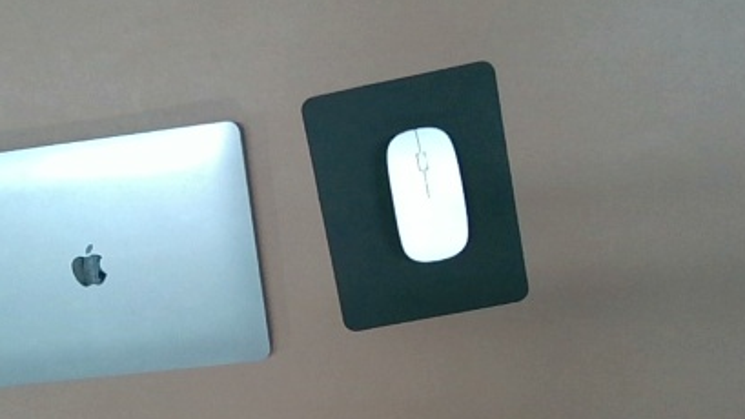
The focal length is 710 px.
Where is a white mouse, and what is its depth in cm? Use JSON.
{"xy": [423, 159], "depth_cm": 57.9}
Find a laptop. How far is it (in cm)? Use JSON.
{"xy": [91, 259], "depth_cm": 62.9}
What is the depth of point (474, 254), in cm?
61.7
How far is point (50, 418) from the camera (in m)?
0.667
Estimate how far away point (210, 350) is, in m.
0.639
